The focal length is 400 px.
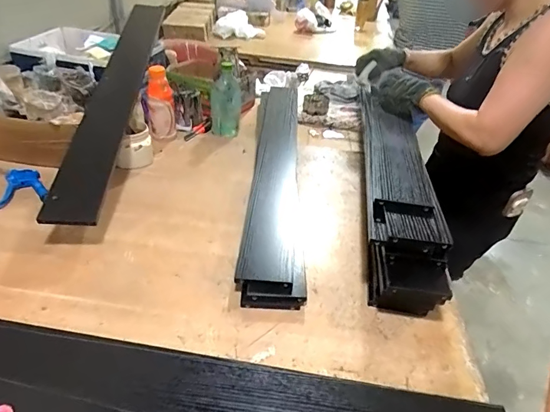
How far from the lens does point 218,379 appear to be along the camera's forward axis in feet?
1.65

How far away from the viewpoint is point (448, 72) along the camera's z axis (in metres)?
1.13

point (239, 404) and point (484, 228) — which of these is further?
point (484, 228)

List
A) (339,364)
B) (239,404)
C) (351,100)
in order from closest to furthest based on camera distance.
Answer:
(239,404), (339,364), (351,100)

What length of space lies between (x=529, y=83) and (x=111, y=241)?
85.8 centimetres

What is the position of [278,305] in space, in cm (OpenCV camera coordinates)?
(0.6, 16.1, 64.2)

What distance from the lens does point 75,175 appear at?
73.5 cm

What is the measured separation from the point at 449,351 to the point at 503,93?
1.690 feet

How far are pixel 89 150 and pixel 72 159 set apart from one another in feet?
0.14

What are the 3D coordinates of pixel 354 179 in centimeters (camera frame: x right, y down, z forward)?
(19.7, -6.7, 98.5)

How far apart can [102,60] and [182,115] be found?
24.6cm

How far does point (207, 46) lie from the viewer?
1672mm

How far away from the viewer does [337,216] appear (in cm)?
85.6

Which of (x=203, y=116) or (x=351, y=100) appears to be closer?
(x=203, y=116)

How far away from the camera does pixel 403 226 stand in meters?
0.63

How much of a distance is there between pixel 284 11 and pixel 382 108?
1423mm

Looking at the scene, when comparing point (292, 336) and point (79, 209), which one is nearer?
point (292, 336)

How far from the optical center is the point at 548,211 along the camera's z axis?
90.57 inches

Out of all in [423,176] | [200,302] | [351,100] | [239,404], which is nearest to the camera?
[239,404]

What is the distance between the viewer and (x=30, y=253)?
70.6 centimetres

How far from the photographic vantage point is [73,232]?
0.75m

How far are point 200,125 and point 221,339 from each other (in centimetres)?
71.1

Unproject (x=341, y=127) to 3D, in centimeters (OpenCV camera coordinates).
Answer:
(20.0, -23.9, 120.6)
